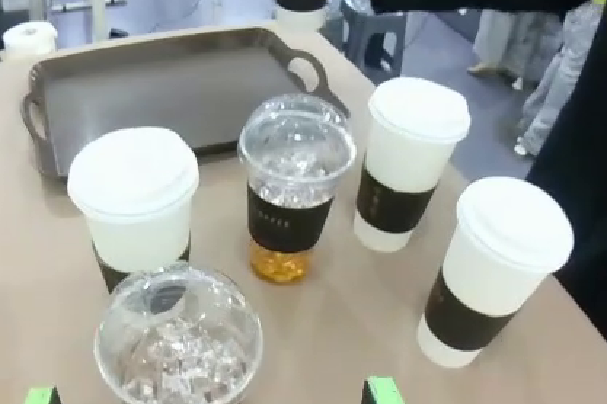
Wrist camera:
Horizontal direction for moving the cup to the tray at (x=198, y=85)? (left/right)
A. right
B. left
B

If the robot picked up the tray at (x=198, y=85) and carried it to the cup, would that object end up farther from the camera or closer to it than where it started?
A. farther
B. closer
B

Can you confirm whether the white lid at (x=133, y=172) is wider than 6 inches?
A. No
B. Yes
A

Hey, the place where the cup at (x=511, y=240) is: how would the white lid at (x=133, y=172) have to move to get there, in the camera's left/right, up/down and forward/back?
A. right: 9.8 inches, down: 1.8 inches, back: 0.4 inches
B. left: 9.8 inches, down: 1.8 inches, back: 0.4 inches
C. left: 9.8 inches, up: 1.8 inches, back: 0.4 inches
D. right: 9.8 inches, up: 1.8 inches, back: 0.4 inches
A

